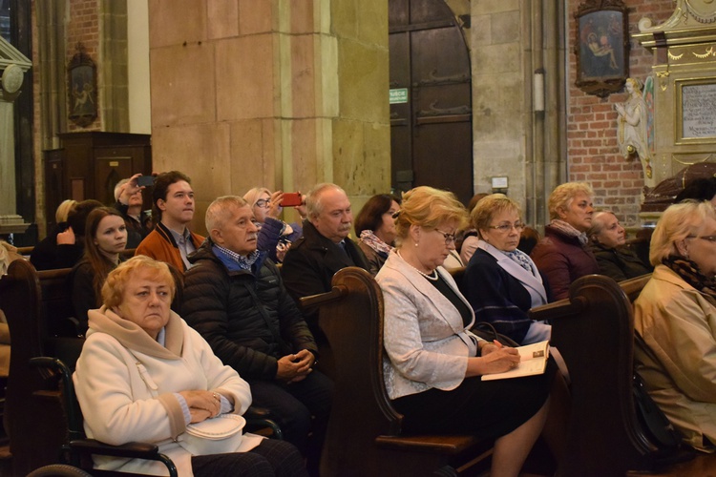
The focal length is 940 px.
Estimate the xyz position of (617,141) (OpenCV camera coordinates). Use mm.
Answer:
(2988, -1117, 10812)

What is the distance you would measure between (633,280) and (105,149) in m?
8.71

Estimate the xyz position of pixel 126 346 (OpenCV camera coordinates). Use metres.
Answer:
(-0.75, 0.35, 3.03)

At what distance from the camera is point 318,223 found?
4.71 metres

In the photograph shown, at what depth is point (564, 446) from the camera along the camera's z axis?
324 cm

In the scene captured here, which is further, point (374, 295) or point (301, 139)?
point (301, 139)

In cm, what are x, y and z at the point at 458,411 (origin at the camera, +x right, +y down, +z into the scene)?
(36, 62, 336)

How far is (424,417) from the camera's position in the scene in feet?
11.1

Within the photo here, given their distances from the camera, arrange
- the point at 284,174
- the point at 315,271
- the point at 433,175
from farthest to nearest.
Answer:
the point at 433,175, the point at 284,174, the point at 315,271

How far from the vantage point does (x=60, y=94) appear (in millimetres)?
14336

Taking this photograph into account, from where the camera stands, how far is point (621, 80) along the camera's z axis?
10.6 metres

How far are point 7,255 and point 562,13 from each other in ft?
25.7

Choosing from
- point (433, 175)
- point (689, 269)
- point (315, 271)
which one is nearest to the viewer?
point (689, 269)

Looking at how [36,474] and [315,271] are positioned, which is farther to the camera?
[315,271]

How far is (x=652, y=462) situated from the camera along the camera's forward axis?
308cm

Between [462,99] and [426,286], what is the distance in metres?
9.18

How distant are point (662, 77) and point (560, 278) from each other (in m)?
5.73

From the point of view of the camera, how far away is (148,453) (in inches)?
112

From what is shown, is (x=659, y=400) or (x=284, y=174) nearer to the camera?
(x=659, y=400)

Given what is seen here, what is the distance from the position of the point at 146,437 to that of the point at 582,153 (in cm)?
888

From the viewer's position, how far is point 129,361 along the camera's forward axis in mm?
3006

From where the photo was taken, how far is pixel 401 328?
11.1ft

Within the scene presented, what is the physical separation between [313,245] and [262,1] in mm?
2223
